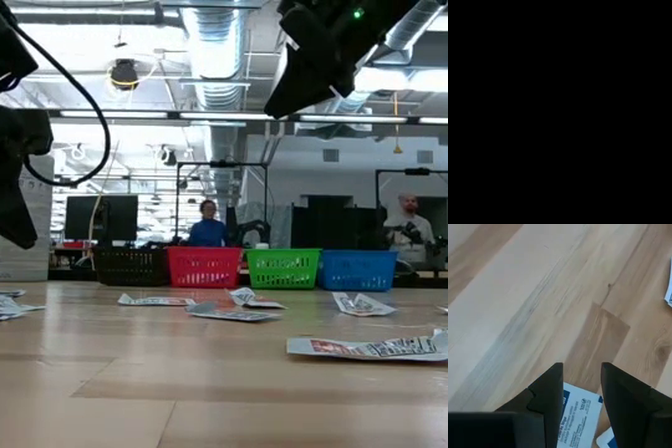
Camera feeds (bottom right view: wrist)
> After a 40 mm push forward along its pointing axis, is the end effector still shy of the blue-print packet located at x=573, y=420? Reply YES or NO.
NO
